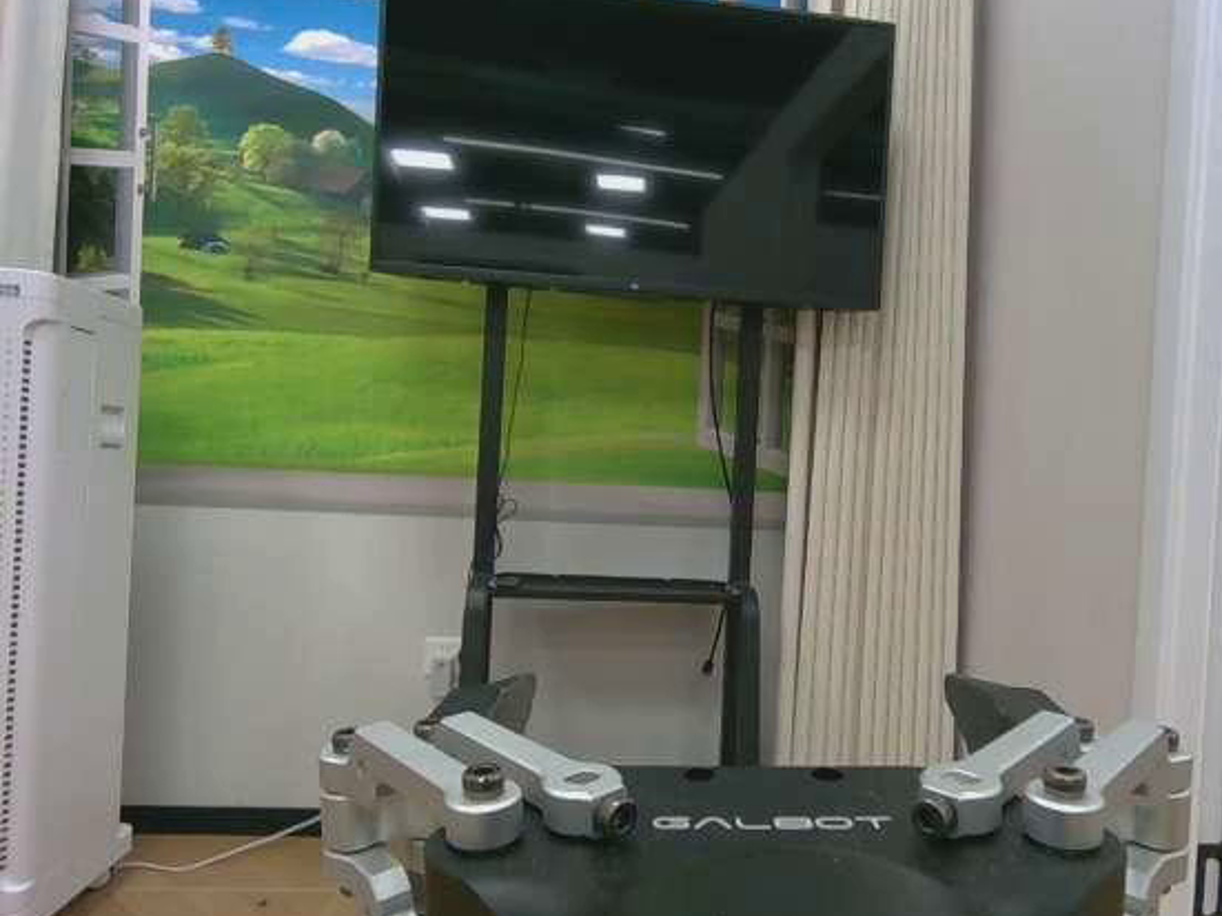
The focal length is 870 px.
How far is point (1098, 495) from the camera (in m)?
1.39
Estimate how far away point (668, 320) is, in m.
1.88
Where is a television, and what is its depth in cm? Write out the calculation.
Location: (633, 140)
Endpoints: (378, 118), (882, 157)
Apparent size = √((882 − 378)² + (157 − 118)²) = 506 px
Real size ≈ 94.0 cm
Distance from the camera = focal length × real size ÷ apparent size = 870 × 94.0 ÷ 506 = 161.6 cm
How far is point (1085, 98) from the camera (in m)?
1.47
